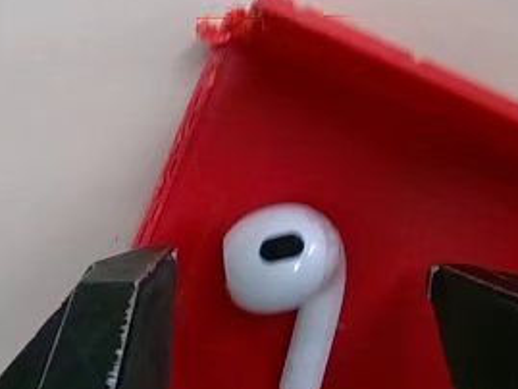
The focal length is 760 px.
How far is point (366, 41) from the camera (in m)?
0.080
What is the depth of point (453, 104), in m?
0.091
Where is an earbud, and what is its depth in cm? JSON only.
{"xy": [285, 262], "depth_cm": 10.4}
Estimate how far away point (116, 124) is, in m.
0.115
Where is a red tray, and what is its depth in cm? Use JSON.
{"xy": [430, 170], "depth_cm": 11.5}
